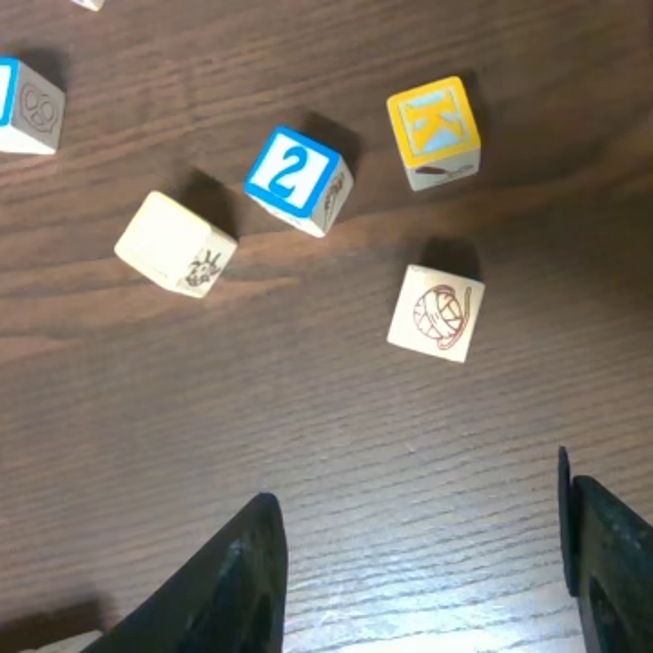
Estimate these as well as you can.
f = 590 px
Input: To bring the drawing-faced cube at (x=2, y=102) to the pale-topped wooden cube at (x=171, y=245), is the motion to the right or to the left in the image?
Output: right
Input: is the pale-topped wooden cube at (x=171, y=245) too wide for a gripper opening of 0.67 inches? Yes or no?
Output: yes
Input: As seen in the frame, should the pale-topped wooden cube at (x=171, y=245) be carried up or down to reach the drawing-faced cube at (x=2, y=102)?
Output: up
